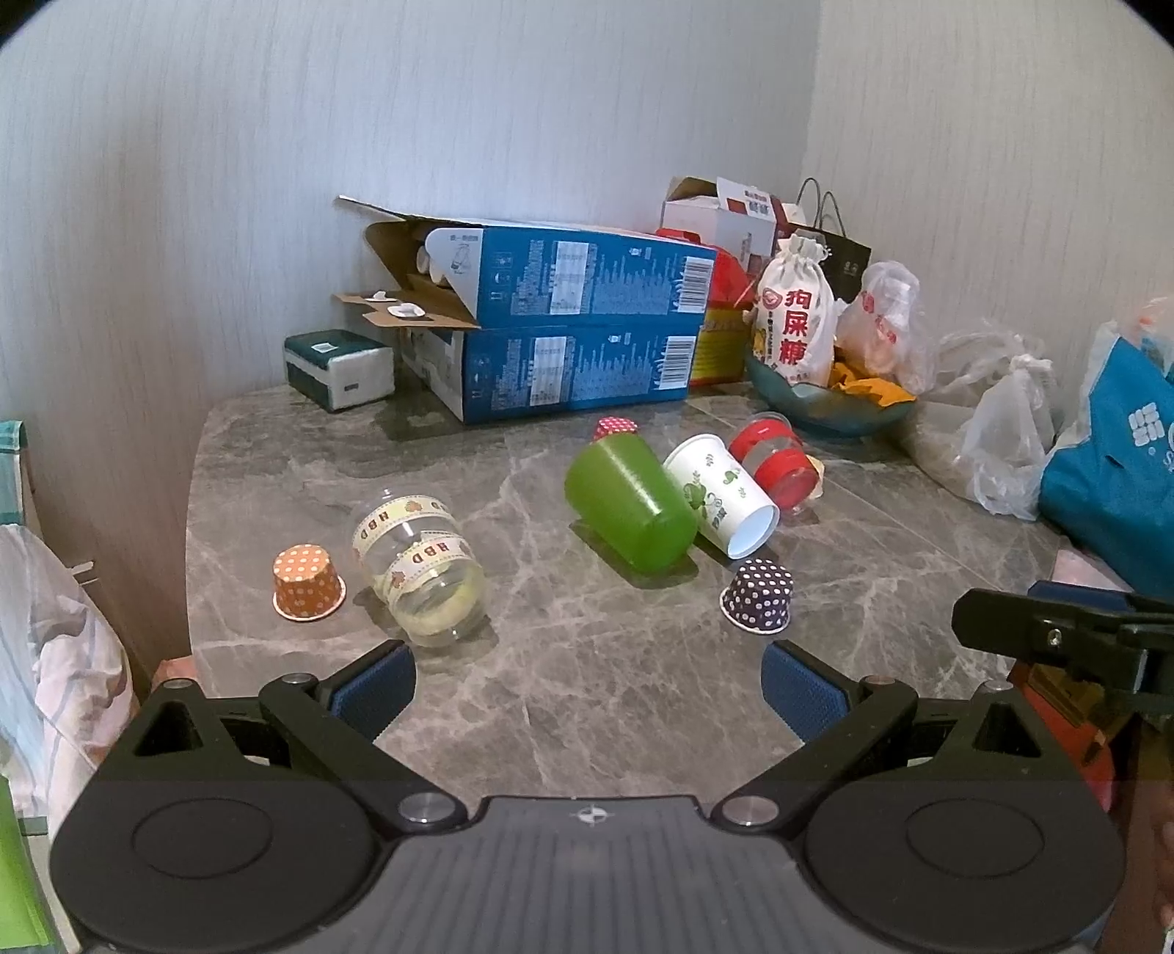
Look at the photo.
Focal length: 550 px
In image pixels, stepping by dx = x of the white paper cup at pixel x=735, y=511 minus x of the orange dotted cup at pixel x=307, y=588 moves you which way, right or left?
Right.
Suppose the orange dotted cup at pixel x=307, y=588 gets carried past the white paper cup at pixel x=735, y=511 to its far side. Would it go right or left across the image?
Right.
